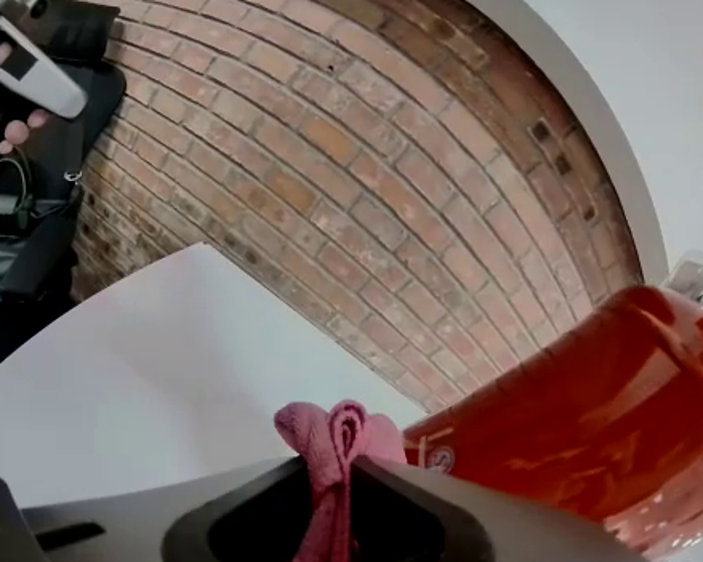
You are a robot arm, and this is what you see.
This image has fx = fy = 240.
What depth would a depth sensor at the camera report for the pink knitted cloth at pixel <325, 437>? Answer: Around 8.9 centimetres.
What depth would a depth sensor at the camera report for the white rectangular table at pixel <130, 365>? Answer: Around 23.6 centimetres.
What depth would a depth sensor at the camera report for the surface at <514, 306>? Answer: Around 51.1 centimetres.
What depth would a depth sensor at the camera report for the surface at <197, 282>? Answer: Around 42.9 centimetres.
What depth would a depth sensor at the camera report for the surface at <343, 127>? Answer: Around 43.4 centimetres.
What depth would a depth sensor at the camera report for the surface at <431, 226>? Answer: Around 48.0 centimetres.
